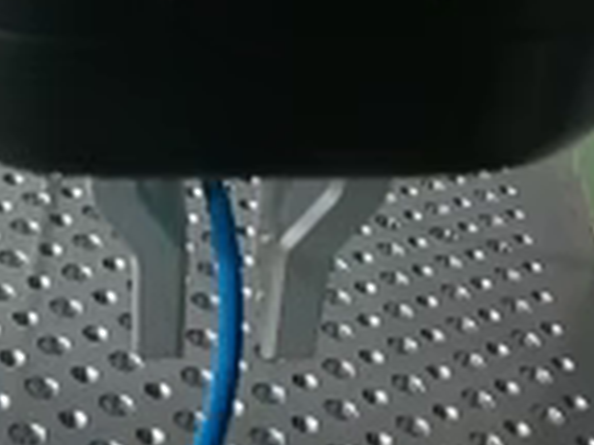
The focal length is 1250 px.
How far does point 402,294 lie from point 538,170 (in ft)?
0.461

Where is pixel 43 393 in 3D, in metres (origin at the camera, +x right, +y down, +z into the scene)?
(-0.065, 0.044, 0.318)

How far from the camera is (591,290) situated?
442mm

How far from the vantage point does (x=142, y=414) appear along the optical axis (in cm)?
31.7

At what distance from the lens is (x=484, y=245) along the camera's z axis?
1.489ft

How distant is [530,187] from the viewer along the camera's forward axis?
508 mm

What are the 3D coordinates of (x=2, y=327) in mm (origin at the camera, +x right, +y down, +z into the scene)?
(-80, 29, 335)

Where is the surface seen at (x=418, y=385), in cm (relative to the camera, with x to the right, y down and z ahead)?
(3.5, 4.7, 36.6)

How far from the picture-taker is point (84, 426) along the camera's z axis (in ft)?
1.004

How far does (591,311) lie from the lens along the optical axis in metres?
0.430

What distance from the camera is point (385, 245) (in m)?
0.436

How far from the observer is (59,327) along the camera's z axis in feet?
1.121

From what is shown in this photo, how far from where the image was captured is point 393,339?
382 millimetres
